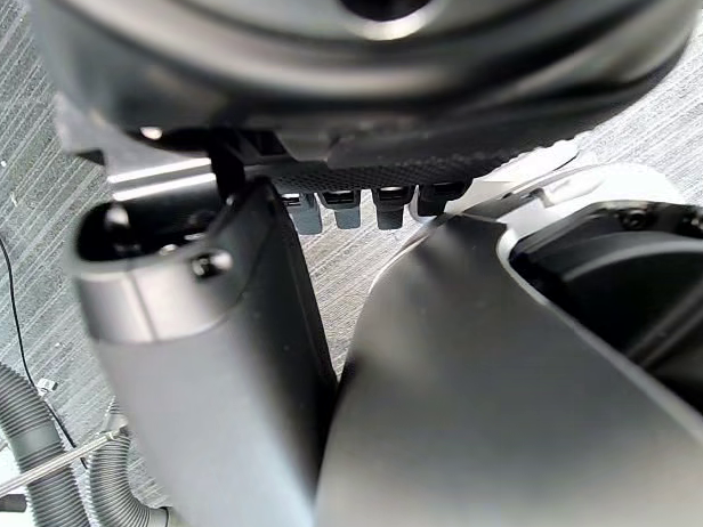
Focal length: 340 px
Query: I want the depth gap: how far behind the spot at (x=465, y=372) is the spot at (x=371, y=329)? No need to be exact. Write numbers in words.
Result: twenty-nine millimetres
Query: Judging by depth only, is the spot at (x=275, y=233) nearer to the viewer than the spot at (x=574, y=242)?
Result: yep
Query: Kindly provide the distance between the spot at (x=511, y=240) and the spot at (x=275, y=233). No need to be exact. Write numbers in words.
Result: seventy-two millimetres
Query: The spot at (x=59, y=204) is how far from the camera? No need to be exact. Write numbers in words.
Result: seven hundred ninety millimetres
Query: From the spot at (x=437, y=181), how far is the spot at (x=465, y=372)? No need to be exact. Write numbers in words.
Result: fifty-eight millimetres
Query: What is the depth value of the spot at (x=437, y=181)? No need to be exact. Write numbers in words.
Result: ninety-nine millimetres
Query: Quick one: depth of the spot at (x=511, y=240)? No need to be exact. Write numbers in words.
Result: one hundred one millimetres
